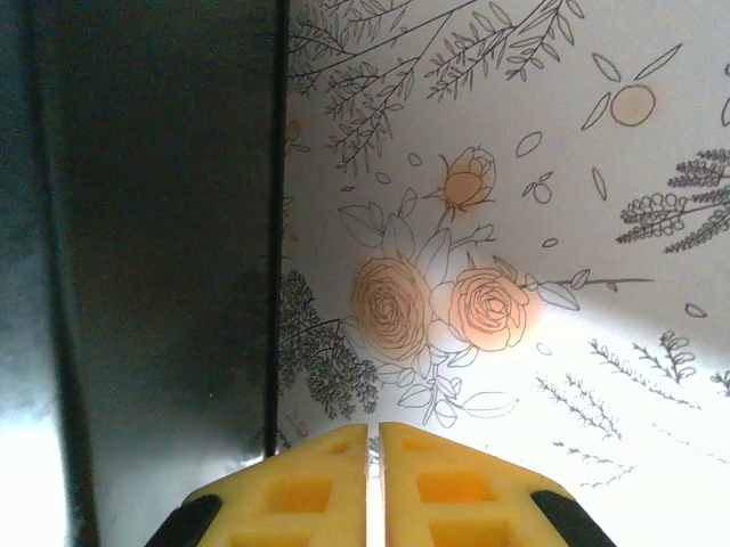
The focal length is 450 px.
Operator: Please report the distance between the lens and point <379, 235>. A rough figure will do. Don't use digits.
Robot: Sixteen centimetres.
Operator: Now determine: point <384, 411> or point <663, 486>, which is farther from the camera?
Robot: Point <384, 411>.
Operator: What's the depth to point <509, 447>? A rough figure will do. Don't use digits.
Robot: Fourteen centimetres.
